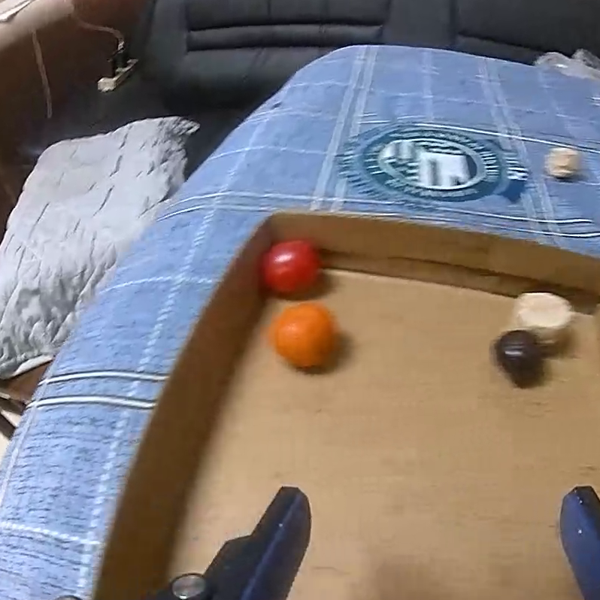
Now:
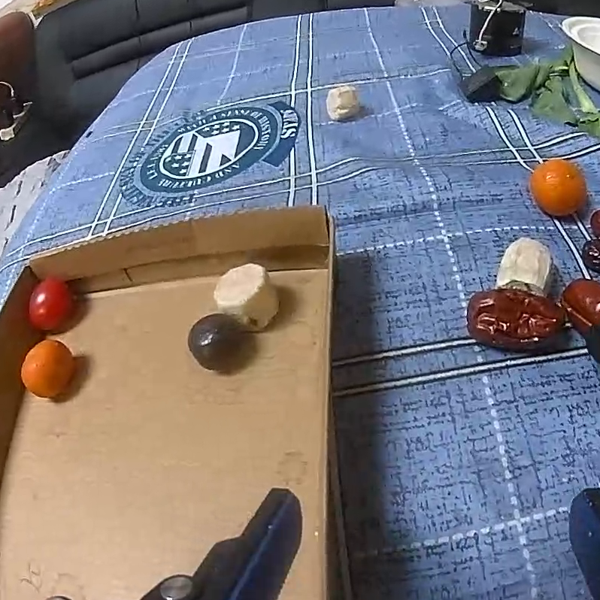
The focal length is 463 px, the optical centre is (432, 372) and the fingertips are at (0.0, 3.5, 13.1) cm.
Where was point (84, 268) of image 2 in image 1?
[350, 242]
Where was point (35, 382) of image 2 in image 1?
[295, 346]
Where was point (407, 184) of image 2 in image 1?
out of view
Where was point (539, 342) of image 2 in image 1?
out of view
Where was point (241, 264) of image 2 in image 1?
[534, 290]
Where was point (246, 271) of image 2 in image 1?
[546, 299]
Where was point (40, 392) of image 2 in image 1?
[296, 358]
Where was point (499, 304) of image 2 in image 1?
out of view
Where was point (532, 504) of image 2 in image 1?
out of view
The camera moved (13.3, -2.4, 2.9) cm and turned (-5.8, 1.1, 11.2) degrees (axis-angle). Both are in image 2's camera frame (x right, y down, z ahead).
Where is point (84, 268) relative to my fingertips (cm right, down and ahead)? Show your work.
Match in image 1: (350, 242)
Lens distortion: too large to triangulate
Estimated depth ≈ 20.6 cm
Right of the camera ≈ -20.1 cm
Down from the camera ≈ -6.0 cm
From the fingertips = (right, down, depth) − fingertips = (-20.1, -6.0, 20.6) − (0.0, 3.5, 13.1) = (-20.1, -9.5, 7.5) cm
If I closed now, would that point be between the fingertips? no
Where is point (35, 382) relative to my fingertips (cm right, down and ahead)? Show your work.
Match in image 1: (295, 346)
Lens distortion: too large to triangulate
Estimated depth ≈ 16.8 cm
Right of the camera ≈ -19.9 cm
Down from the camera ≈ 0.5 cm
From the fingertips = (right, down, depth) − fingertips = (-19.9, 0.5, 16.8) − (0.0, 3.5, 13.1) = (-19.9, -3.0, 3.7) cm
If I closed now, would that point be between the fingertips? no
